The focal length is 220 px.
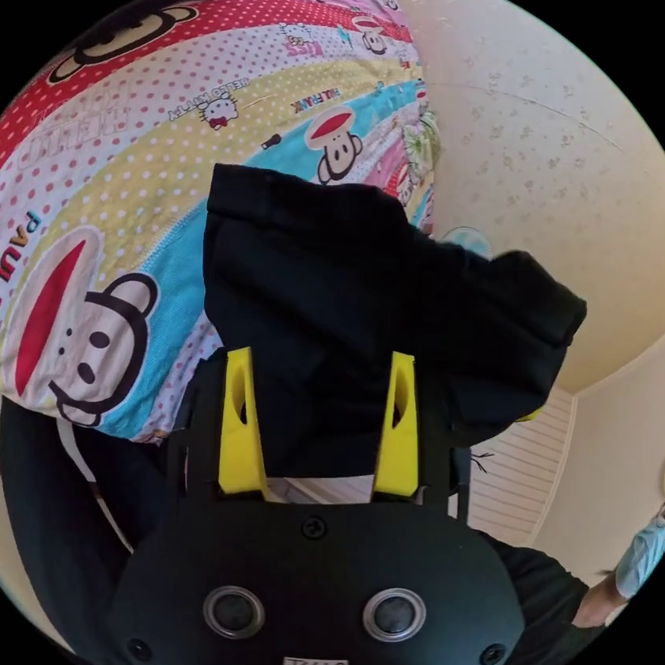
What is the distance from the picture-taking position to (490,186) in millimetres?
1042

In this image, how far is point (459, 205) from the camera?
129.1 centimetres

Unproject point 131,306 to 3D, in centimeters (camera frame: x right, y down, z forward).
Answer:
(-24.1, -3.8, 20.1)

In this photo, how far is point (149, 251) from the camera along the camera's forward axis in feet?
0.670

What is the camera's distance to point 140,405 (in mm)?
218

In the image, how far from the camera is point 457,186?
1.184m

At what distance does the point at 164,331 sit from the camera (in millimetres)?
249

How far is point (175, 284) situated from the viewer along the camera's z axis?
0.250 metres

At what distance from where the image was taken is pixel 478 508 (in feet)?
5.337

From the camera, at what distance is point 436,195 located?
52.23 inches

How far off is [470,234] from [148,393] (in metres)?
1.717

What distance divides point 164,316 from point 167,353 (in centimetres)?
5.2

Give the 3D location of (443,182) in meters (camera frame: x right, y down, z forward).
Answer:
(0.750, -1.029, 1.213)

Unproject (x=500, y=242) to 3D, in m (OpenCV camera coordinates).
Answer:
(1.249, -0.699, 1.316)
